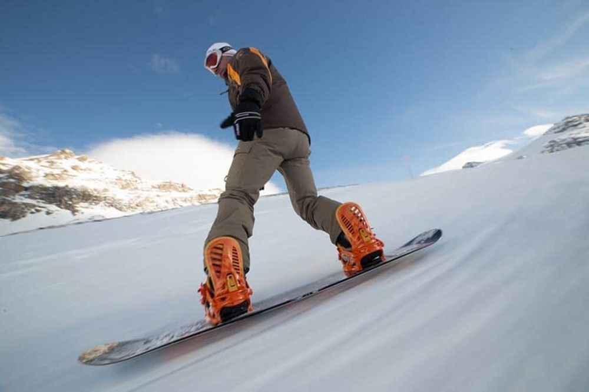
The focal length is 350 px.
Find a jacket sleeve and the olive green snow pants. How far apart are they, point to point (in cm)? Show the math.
Jacket sleeve: at (254, 73), depth ≈ 179.3 cm
Olive green snow pants: at (260, 173), depth ≈ 176.1 cm
Offset across the image ≈ 51.7 cm
Depth offset = 179.3 − 176.1 = 3.2 cm
Straight-line distance = √(offset across the image² + depth offset²) = √(51.7² + 3.2²) = 51.8 cm
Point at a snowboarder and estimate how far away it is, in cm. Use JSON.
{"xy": [250, 174], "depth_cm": 174.0}
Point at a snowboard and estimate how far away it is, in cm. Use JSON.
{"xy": [263, 305], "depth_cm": 145.7}
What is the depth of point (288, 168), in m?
2.026
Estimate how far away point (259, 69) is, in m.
1.810
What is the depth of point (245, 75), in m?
1.792
